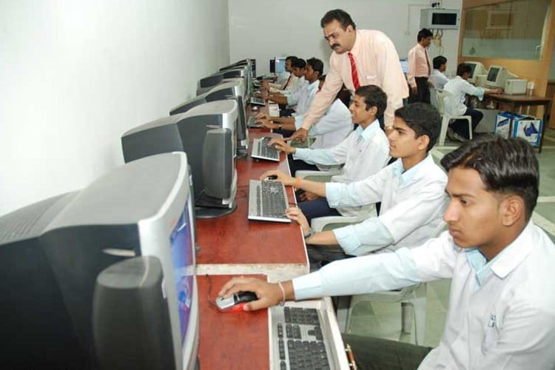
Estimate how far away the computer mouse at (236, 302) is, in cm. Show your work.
Opposite edges: (217, 307), (257, 296)
True size ≈ 11.0 cm
Size in the image = √((257 − 217)² + (307 − 296)²) = 41 px
Focal length ≈ 440 px
Distance = focal length × true size / size in the image = 440 × 11.0 / 41 = 118.0 cm
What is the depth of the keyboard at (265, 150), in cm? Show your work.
Opposite edges: (251, 151), (279, 151)
True size ≈ 17.7 cm
Size in the image = 279 − 251 = 28 px
Distance = focal length × true size / size in the image = 440 × 17.7 / 28 = 278.1 cm
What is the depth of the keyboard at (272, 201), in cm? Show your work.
Opposite edges: (248, 203), (288, 203)
True size ≈ 16.8 cm
Size in the image = 288 − 248 = 40 px
Distance = focal length × true size / size in the image = 440 × 16.8 / 40 = 184.8 cm
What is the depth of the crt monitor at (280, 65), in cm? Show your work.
Opposite edges: (279, 57), (280, 73)
True size ≈ 29.8 cm
Size in the image = √((280 − 279)² + (73 − 57)²) = 16 px
Distance = focal length × true size / size in the image = 440 × 29.8 / 16 = 819.5 cm
